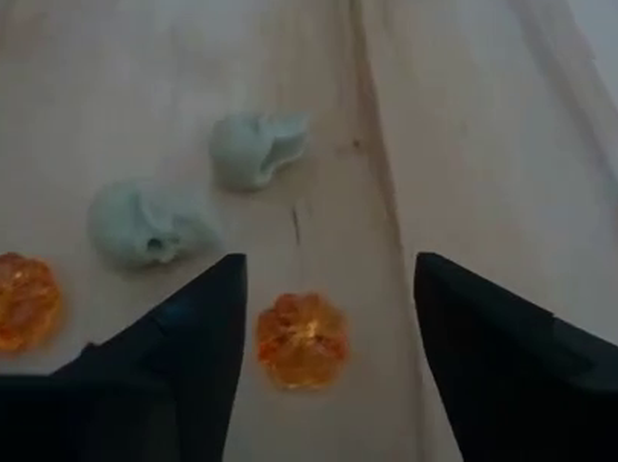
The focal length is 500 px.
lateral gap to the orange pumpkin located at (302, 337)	left 0.2 in
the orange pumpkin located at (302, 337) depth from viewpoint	4.7 in
